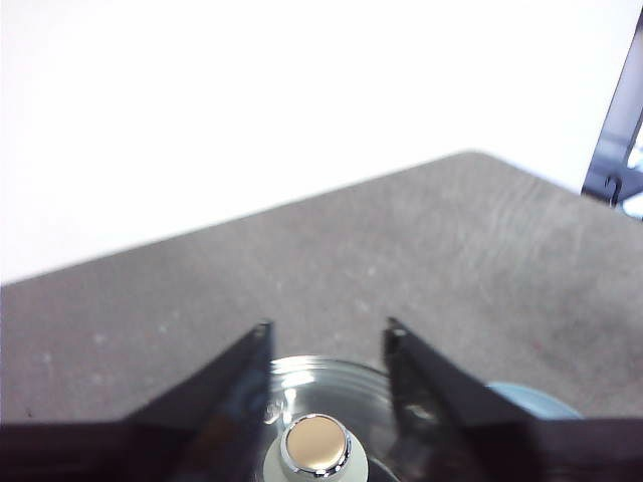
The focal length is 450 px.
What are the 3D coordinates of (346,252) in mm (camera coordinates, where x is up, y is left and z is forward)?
(-19, -30, 811)

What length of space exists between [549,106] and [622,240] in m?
0.65

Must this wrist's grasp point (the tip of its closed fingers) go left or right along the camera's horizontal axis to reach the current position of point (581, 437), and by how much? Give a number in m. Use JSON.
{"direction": "right", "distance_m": 0.030}

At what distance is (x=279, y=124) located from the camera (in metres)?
0.85

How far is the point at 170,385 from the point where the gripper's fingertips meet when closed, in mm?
495

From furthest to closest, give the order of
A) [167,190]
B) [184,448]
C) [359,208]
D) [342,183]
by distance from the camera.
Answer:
[342,183] > [359,208] > [167,190] > [184,448]

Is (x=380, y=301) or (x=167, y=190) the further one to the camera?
(x=167, y=190)

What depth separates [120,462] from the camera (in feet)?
0.17

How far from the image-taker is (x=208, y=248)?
81.0cm

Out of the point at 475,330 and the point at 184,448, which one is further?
the point at 475,330

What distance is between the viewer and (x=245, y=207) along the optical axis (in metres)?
0.90

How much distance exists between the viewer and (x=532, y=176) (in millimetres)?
1097

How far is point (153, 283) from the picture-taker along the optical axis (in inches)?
28.54

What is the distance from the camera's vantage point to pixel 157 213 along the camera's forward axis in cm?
79.9

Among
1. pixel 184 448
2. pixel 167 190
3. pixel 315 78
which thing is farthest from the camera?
pixel 315 78

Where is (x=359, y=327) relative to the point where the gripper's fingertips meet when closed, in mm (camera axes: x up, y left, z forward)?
(-98, -44, 527)

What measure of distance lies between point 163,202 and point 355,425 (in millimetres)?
545

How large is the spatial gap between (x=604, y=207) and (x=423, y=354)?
1.04m

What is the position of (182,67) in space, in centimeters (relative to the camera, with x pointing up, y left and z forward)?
(26.6, 22.4, 69.9)

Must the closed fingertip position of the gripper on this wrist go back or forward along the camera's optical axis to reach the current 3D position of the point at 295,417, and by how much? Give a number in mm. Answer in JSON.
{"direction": "forward", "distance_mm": 289}

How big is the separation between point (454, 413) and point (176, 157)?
0.76 metres

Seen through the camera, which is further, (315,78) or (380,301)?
(315,78)

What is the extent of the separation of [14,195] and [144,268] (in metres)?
0.21

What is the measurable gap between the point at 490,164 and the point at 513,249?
0.39m

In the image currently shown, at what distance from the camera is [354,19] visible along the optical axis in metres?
0.82

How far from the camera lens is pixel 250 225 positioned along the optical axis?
876 millimetres

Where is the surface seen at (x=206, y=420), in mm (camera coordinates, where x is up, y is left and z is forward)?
(-31, 21, 79)
